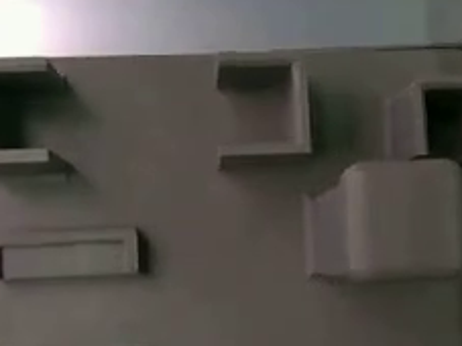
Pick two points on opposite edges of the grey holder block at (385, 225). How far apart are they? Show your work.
Real size ≈ 2.8 cm
Edges: (384, 161), (387, 279)
Size in pixels = √((387 - 384)² + (279 - 161)²) = 118 px
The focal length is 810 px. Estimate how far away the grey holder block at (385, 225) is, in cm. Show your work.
Distance = focal length × real size / size in pixels = 810 × 2.8 / 118 = 19.2 cm
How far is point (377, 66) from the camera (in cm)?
33.5
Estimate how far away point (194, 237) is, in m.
0.323
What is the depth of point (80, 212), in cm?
32.0
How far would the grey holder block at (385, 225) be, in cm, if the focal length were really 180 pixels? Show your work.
Distance = focal length × real size / size in pixels = 180 × 2.8 / 118 = 4.3 cm
